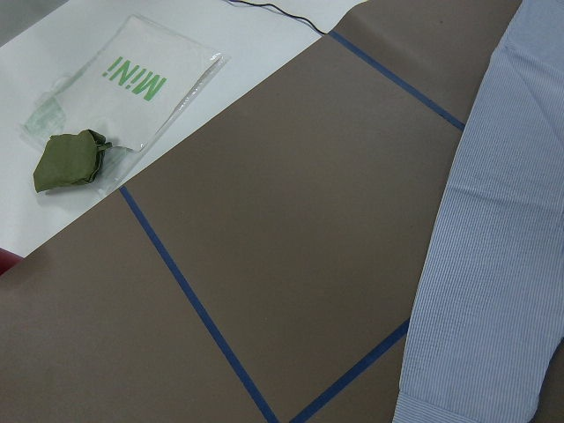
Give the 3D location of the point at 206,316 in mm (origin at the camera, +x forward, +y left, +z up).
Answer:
(491, 91, -123)

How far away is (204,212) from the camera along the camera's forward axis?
0.553 m

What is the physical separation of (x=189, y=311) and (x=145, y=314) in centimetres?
5.8

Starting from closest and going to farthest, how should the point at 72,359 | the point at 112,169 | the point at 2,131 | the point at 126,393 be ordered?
the point at 126,393, the point at 72,359, the point at 112,169, the point at 2,131

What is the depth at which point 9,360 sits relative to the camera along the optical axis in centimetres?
51.8

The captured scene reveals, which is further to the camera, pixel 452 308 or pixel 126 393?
pixel 126 393

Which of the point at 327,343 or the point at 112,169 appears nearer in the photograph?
the point at 327,343

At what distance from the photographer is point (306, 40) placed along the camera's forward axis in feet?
2.606

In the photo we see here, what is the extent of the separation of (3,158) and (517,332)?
92.9 centimetres

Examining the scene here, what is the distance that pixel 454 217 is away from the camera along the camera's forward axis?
478mm

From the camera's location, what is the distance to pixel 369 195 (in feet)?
1.685

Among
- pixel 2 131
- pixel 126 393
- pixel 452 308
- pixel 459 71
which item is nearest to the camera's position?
pixel 452 308

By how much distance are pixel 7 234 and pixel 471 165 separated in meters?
0.767

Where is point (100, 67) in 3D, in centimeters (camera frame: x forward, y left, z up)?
(88.1, 39.3, 31.6)

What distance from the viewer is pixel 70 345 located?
51.0cm

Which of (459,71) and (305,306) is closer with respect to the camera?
(305,306)

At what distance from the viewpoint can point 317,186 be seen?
0.534m

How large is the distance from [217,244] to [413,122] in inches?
12.02

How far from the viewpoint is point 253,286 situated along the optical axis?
1.621 ft

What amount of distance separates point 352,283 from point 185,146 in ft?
1.040

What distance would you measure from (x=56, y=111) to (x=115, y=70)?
0.489ft

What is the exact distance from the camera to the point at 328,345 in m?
0.449

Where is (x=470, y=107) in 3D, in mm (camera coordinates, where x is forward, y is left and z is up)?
(537, -246, 140)
